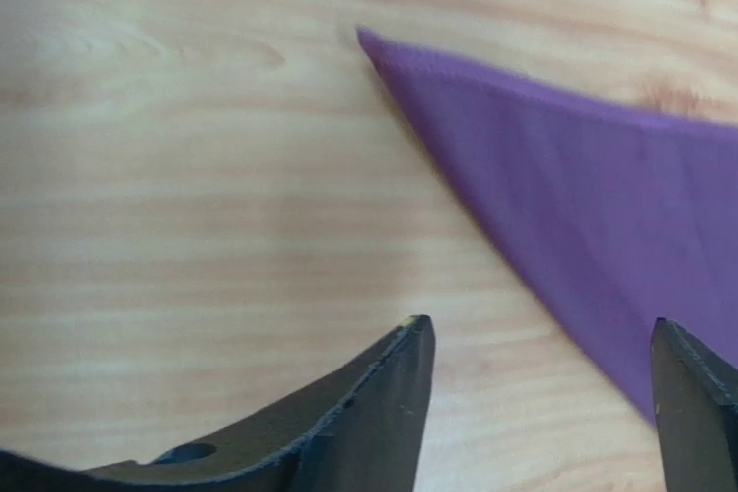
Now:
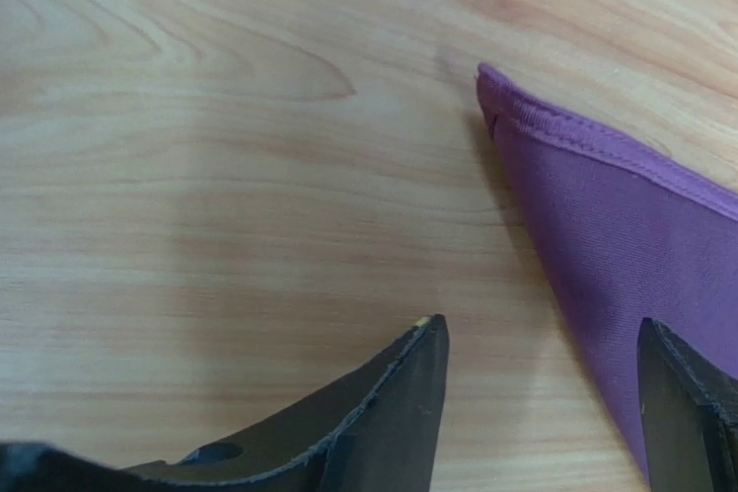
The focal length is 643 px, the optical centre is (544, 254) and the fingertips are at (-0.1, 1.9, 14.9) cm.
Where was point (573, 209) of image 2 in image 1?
[453, 123]
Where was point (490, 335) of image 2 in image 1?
[422, 239]
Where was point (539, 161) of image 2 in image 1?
[421, 92]
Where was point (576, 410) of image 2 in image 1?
[513, 302]
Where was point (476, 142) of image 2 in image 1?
[376, 85]
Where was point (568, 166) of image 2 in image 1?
[445, 93]
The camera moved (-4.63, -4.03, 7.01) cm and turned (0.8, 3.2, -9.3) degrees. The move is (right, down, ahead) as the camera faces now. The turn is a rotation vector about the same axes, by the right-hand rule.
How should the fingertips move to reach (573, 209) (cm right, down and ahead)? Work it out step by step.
Same point in image 1: (453, 123)
Lens distortion: small
With the camera's turn undone = (453, 123) rotated by (-0.8, -3.2, 9.3) degrees = (438, 115)
Disparity in x = 438 - 573 = -135 px
Pixels from centre = 438 - 544 = -106 px
Depth = (focal length * move right - pixels from centre * move ahead) / disparity = (643 * (-4.63) - (-106) * 7.01) / (-135) = (-2977.09 - (-743.06)) / (-135) = -2234.03 / (-135) = 16.5 cm
Right of the camera = (x - centre x) * depth / focal length = (573 - 544) * 16.5 / 643 = 0.7 cm
Down from the camera = (y - centre y) * depth / focal length = (209 - 254) * 16.5 / 643 = -1.2 cm
From the fingertips = (right, down, depth) - fingertips = (0.7, -1.2, 16.5) - (-0.1, 1.9, 14.9) = (0.8, -3.1, 1.6) cm
Is that point where the fingertips would close? no
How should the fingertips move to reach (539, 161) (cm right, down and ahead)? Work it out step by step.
Same point in image 1: (421, 92)
Lens distortion: small
With the camera's turn undone = (421, 92) rotated by (-0.8, -3.2, 9.3) degrees = (411, 79)
Disparity in x = 411 - 539 = -128 px
Pixels from centre = 411 - 544 = -133 px
Depth = (focal length * move right - pixels from centre * move ahead) / disparity = (643 * (-4.63) - (-133) * 7.01) / (-128) = (-2977.09 - (-932.33)) / (-128) = -2044.76 / (-128) = 16.0 cm
Right of the camera = (x - centre x) * depth / focal length = (539 - 544) * 16.0 / 643 = -0.1 cm
Down from the camera = (y - centre y) * depth / focal length = (161 - 254) * 16.0 / 643 = -2.3 cm
From the fingertips = (right, down, depth) - fingertips = (-0.1, -2.3, 16.0) - (-0.1, 1.9, 14.9) = (0.0, -4.2, 1.1) cm
Is that point where the fingertips would close? no
